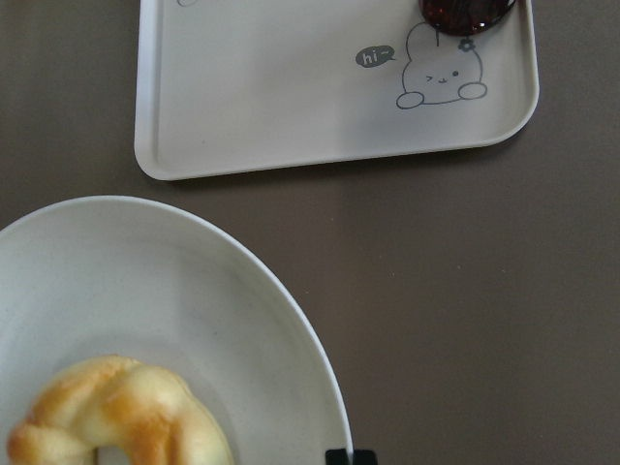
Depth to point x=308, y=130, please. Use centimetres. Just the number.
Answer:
33.4
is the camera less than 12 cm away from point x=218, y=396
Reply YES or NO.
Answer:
NO
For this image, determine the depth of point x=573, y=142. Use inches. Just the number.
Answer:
10.9
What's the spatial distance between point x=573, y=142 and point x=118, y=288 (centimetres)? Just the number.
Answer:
27.1
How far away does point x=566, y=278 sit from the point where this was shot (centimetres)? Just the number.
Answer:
26.9
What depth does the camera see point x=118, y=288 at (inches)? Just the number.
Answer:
7.6
